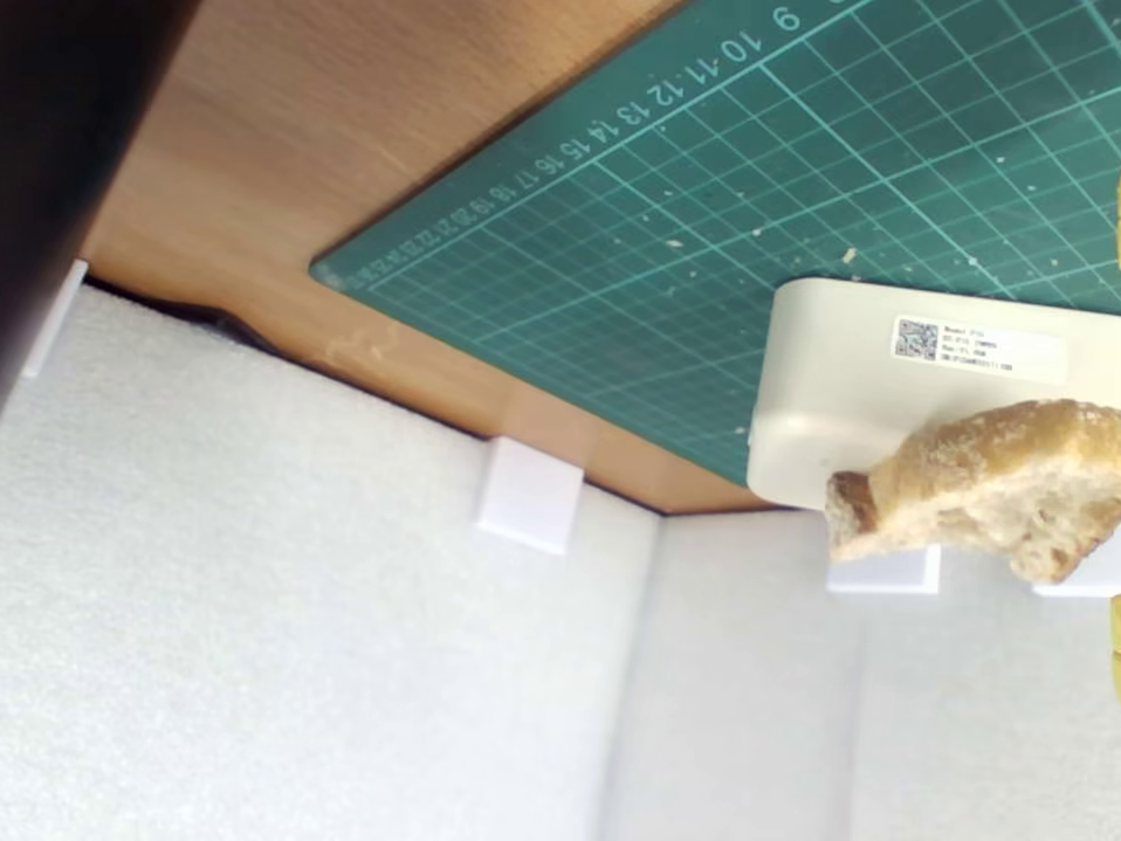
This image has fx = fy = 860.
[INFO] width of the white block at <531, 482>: 7.2 cm
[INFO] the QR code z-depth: 31.1 cm
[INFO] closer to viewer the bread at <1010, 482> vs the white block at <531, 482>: The bread
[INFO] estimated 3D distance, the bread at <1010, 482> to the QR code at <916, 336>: 7.4 cm
